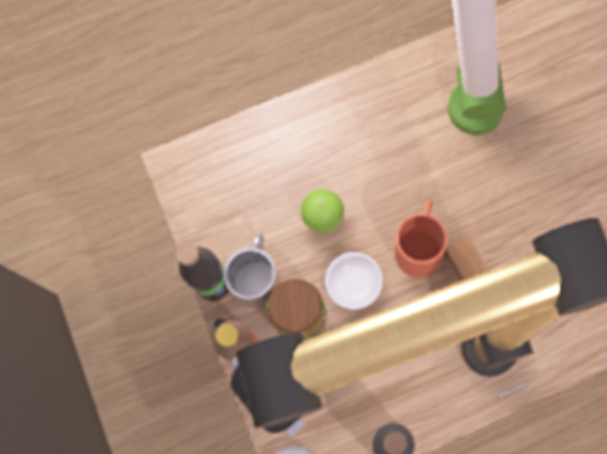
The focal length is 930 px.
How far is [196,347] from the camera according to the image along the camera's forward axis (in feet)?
7.094

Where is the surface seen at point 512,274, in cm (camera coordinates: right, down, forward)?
(19.7, 4.5, 87.4)

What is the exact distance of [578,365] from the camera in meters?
1.474

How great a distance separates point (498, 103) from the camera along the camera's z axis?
1.456 metres

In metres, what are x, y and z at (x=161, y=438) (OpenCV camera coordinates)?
(-0.312, 0.464, 2.119)

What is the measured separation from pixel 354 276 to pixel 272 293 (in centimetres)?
17.5

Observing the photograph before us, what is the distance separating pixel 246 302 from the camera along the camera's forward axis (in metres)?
1.485

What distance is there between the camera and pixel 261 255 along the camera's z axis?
1.488 m

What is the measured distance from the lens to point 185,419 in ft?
6.972

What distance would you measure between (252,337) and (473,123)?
0.515 metres

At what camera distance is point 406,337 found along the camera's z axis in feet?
2.904

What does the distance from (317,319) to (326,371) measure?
1.669 ft

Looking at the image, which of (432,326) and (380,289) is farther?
(380,289)

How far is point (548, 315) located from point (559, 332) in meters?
0.517

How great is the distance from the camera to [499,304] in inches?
34.26
